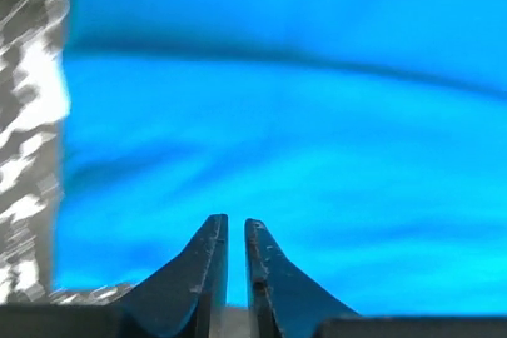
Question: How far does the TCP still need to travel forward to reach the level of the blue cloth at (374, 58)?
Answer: The blue cloth at (374, 58): 8.6 centimeters.

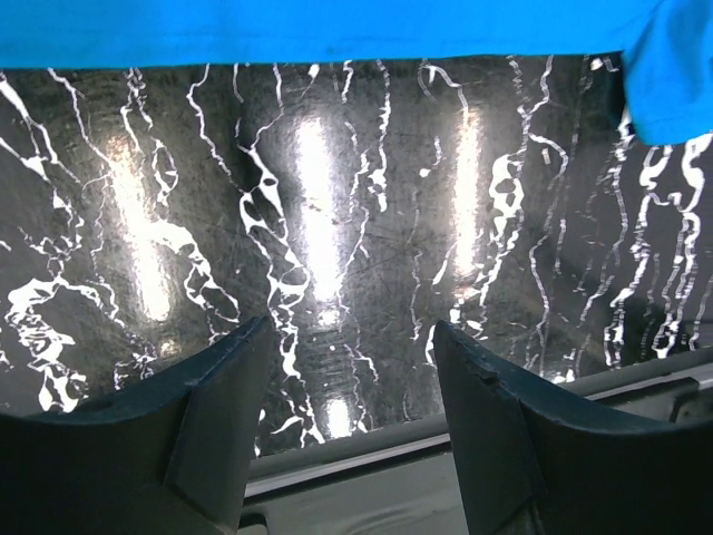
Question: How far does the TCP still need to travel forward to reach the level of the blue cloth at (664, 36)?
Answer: The blue cloth at (664, 36): 21.7 centimeters.

